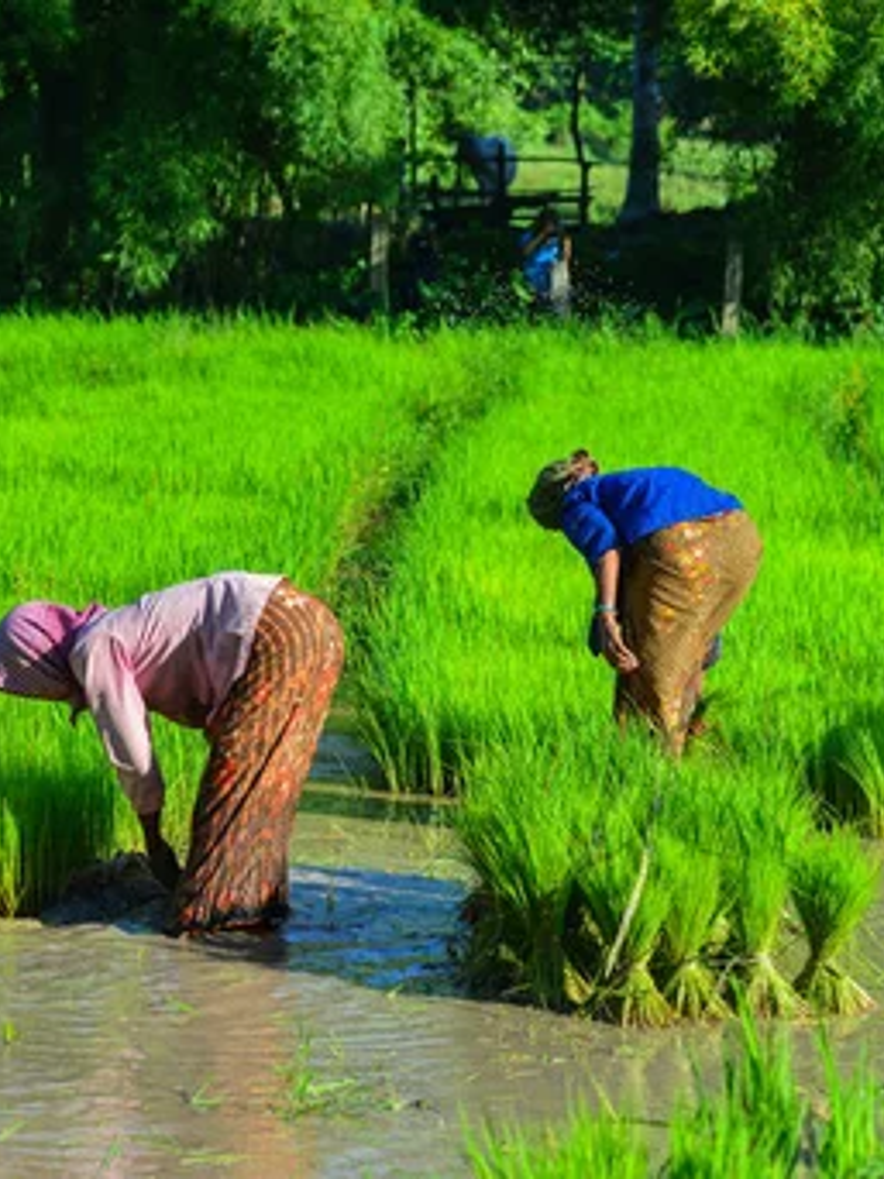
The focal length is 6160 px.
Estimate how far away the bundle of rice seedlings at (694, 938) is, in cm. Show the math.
Opposite edges: (691, 847), (690, 1019)
Real size ≈ 32.9 cm
Size in pixels = √((691 − 690)² + (1019 − 847)²) = 172 px
Depth = focal length × real size / size in pixels = 6160 × 32.9 / 172 = 1178.3 cm
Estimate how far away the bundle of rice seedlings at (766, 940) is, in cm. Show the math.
Opposite edges: (752, 850), (766, 1016)
Real size ≈ 32.0 cm
Size in pixels = √((766 − 752)² + (1016 − 850)²) = 167 px
Depth = focal length × real size / size in pixels = 6160 × 32.0 / 167 = 1180.4 cm
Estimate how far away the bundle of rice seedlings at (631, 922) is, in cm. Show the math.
Opposite edges: (622, 847), (629, 1025)
Real size ≈ 33.9 cm
Size in pixels = √((629 − 622)² + (1025 − 847)²) = 178 px
Depth = focal length × real size / size in pixels = 6160 × 33.9 / 178 = 1173.2 cm
